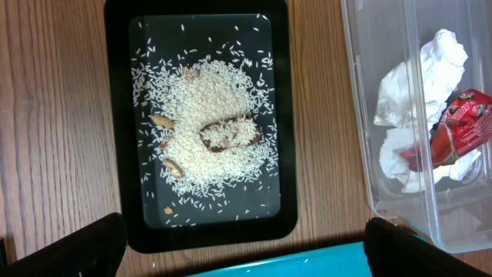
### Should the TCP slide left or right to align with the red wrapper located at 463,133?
right

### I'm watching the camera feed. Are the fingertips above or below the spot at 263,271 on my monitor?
above

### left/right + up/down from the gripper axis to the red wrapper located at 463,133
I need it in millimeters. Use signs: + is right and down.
(265, 54)

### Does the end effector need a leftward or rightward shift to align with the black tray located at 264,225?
right

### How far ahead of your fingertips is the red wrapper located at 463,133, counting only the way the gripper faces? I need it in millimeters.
204

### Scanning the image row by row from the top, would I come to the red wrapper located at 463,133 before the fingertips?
yes

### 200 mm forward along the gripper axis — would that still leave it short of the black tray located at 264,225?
no

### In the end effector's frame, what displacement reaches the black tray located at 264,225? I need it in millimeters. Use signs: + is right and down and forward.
(21, 161, 162)

